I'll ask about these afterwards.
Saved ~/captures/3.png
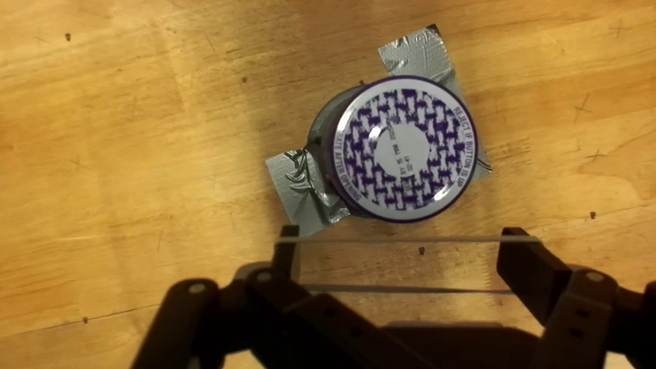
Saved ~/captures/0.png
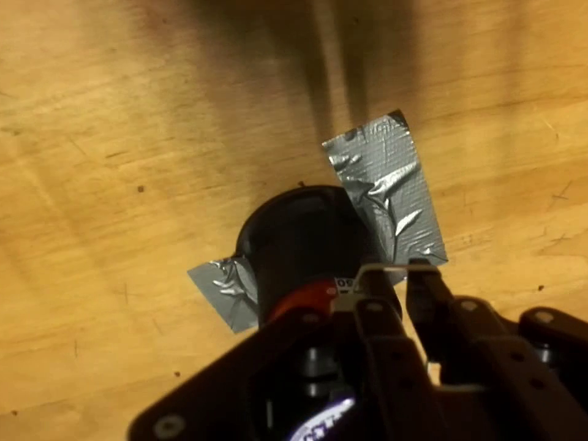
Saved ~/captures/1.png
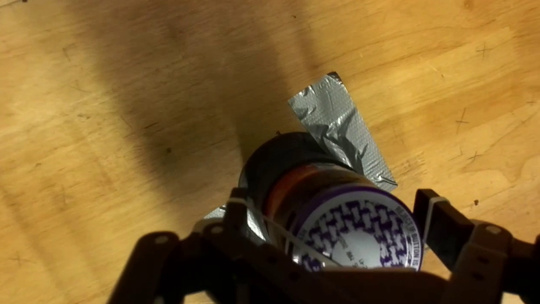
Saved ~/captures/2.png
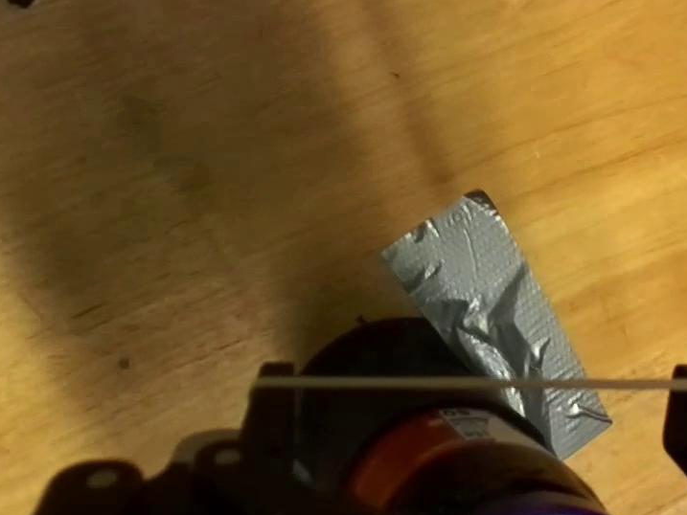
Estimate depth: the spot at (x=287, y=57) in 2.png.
26.1 cm
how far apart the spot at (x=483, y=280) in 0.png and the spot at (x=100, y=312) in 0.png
28.2 cm
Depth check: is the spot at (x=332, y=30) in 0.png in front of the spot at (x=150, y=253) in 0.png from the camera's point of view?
yes
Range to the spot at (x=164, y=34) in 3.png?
29.8 cm
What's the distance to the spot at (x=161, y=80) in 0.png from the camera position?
23.4 cm
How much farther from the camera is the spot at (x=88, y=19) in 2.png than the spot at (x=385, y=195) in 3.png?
7.8 cm
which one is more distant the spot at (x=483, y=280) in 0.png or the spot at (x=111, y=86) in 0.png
the spot at (x=483, y=280) in 0.png
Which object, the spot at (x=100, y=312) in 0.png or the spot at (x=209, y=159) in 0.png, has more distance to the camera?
the spot at (x=100, y=312) in 0.png
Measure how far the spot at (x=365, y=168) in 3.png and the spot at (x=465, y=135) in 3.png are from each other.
4.6 cm
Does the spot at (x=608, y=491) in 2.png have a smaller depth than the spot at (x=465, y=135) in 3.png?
no
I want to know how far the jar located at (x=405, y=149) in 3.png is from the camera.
16.7 cm
